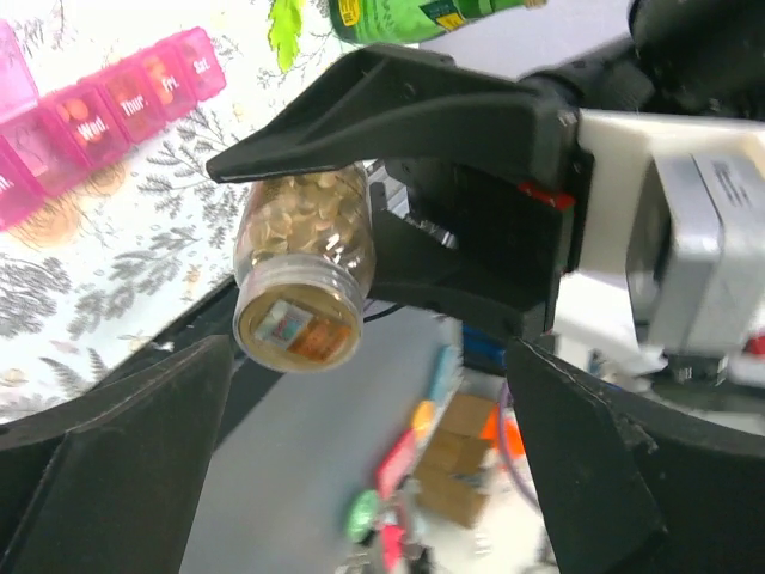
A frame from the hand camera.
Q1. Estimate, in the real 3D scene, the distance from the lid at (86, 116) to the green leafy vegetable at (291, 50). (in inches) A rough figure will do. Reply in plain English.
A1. A straight line from the lid at (86, 116) to the green leafy vegetable at (291, 50) would be 8 in long.

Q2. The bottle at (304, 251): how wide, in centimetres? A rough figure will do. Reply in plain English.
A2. The real width of the bottle at (304, 251) is roughly 5 cm.

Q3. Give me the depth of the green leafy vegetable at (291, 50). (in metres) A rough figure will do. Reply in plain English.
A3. From the viewpoint of this photo, the green leafy vegetable at (291, 50) is 0.39 m away.

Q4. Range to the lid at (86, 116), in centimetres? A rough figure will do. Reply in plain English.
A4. From the viewpoint of this photo, the lid at (86, 116) is 24 cm away.

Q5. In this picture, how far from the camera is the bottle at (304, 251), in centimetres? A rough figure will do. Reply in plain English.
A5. Seen from the camera, the bottle at (304, 251) lies at a depth of 15 cm.

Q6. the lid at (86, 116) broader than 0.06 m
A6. no

